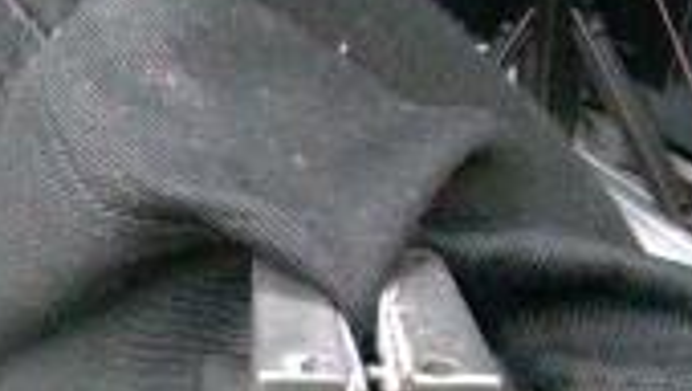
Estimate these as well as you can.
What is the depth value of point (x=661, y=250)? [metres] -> 1.481
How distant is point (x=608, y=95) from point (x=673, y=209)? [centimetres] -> 21.7
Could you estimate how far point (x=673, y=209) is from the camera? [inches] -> 60.2
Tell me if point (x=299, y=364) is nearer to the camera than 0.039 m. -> No.
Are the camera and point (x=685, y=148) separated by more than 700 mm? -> Yes.
